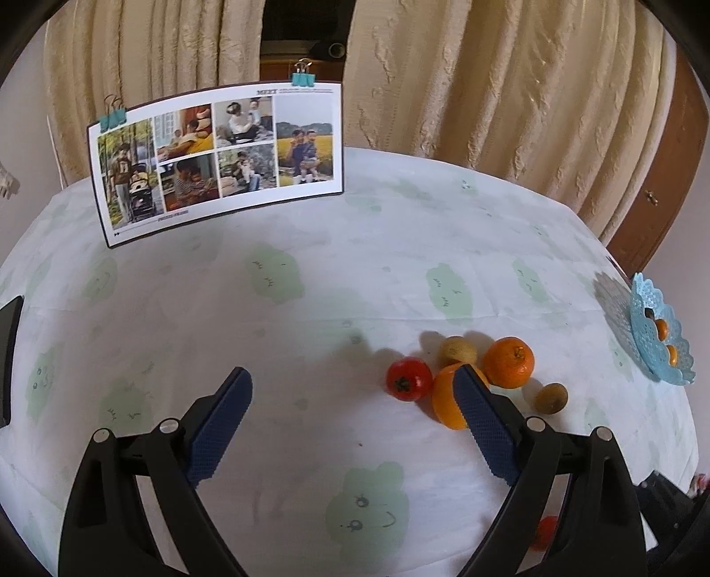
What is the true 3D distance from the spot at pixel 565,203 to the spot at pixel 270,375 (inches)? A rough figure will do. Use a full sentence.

distance from the spot at pixel 565,203 to the spot at pixel 270,375 is roughly 41 in

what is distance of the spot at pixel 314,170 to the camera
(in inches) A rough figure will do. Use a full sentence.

Looking through the camera, the spot at pixel 314,170 is about 12 in away.

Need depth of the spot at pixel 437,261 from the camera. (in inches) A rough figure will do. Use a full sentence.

The estimated depth of the spot at pixel 437,261 from the camera is 10 in.

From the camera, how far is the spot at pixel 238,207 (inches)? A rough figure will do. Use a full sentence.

The camera is separated from the spot at pixel 238,207 by 11 in.

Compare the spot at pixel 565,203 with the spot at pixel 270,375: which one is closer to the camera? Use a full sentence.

Of the spot at pixel 565,203 and the spot at pixel 270,375, the camera is closer to the spot at pixel 270,375.

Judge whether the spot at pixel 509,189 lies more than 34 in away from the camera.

no

